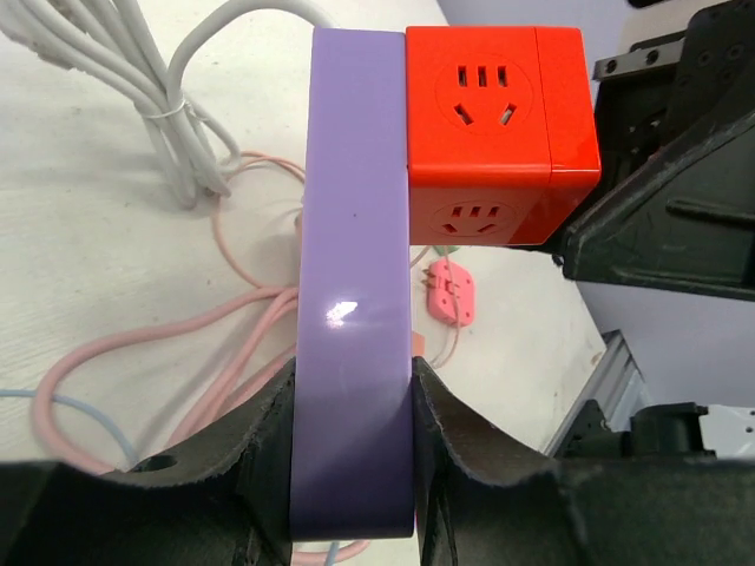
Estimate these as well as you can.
1. Turned a quarter turn counterclockwise, would the purple plug sit above the red socket in the picture?
A. no
B. yes
A.
2. Does the purple plug sit sideways between the red socket and the image's right edge?
A. yes
B. no
B.
